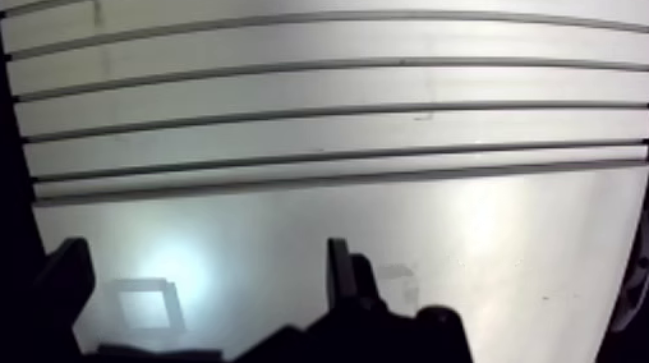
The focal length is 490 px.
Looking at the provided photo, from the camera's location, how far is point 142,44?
46.5 centimetres

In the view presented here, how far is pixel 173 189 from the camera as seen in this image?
528 millimetres

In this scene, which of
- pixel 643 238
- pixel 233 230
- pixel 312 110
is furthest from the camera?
pixel 643 238

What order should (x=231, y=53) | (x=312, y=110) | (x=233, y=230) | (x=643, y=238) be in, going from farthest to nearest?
(x=643, y=238) > (x=233, y=230) > (x=312, y=110) > (x=231, y=53)

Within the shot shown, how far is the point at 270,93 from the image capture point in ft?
1.636

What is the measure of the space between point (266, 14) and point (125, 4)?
146 millimetres

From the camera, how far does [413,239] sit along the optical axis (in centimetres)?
57.2

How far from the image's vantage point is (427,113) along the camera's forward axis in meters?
0.522

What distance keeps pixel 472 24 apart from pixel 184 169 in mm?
349

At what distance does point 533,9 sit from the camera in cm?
48.5

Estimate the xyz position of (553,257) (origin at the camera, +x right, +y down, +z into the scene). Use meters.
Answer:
(0.310, 0.100, 0.603)

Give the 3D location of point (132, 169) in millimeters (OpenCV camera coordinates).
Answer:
(-214, -14, 519)

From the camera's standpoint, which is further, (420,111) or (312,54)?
(420,111)

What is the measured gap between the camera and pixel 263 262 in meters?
0.566

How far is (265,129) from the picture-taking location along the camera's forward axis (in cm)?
51.3

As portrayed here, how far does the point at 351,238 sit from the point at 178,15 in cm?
31.2

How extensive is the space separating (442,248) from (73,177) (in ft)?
1.468

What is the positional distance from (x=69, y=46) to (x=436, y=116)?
40.7 centimetres

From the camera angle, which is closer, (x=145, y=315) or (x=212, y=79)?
(x=212, y=79)

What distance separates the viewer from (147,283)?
563 mm

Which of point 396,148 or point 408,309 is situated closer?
point 396,148

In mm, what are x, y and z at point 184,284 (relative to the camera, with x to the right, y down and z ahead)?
(-169, 125, 568)

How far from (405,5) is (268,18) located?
0.459 ft
